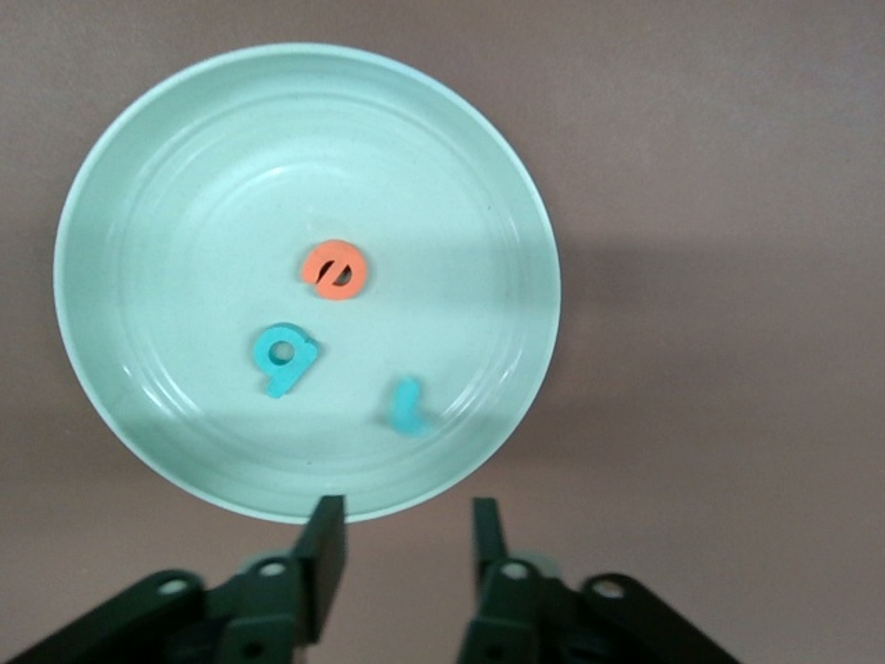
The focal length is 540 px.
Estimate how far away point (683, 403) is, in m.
0.280
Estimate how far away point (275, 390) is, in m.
0.239
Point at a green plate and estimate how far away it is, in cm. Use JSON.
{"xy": [274, 151], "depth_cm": 21.3}
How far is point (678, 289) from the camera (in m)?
0.261
